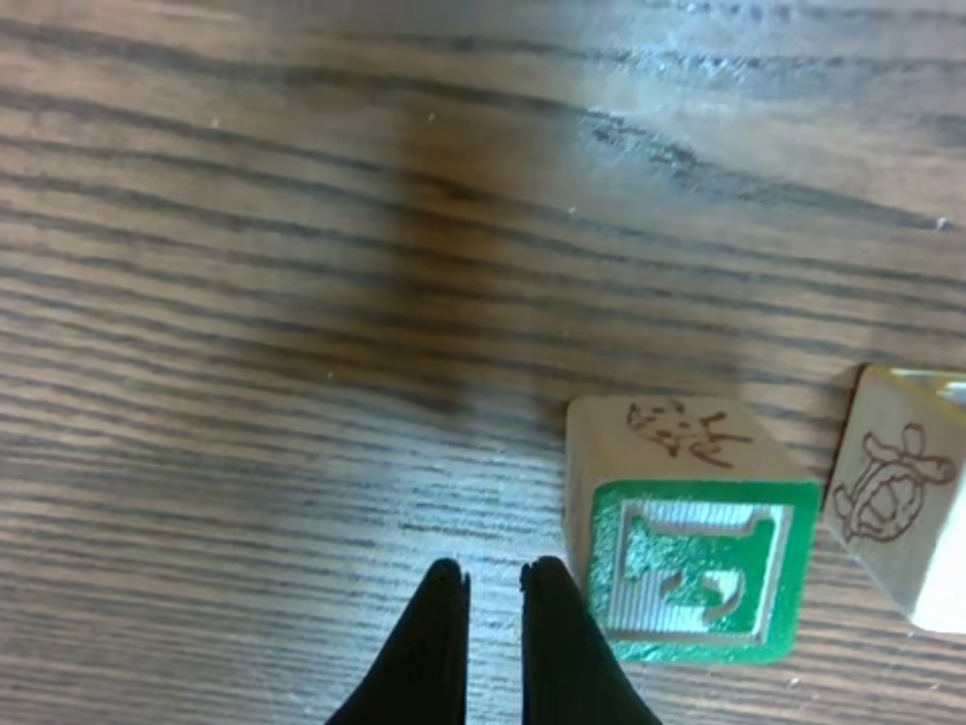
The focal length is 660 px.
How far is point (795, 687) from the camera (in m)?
0.131
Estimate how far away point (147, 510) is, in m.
0.121
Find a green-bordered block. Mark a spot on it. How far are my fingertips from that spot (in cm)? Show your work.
Where the fingertips would meet: at (480, 595), depth ~ 9.5 cm
Green-bordered block: at (693, 502), depth ~ 8.6 cm
Ahead = object depth - fingertip depth = 8.6 - 9.5 = -0.9 cm
Right of the fingertips ~ 2.8 cm
Down from the fingertips ~ -1.5 cm
Distance = sqrt(ahead**2 + right**2 + down**2) = sqrt((-0.9)**2 + 2.8**2 + (-1.5)**2) = 3.3 cm
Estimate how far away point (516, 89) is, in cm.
9.7
